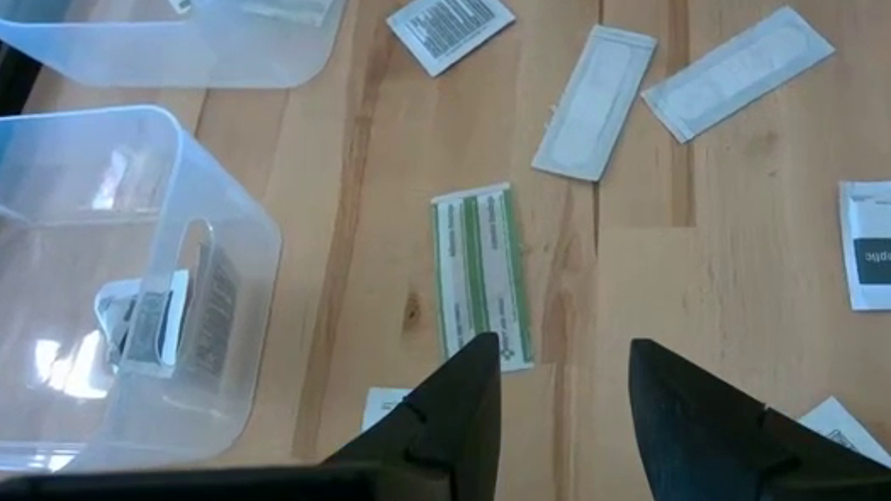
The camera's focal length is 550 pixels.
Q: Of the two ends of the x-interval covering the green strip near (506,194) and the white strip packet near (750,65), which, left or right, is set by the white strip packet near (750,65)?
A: right
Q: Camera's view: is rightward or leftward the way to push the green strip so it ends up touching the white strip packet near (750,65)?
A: rightward
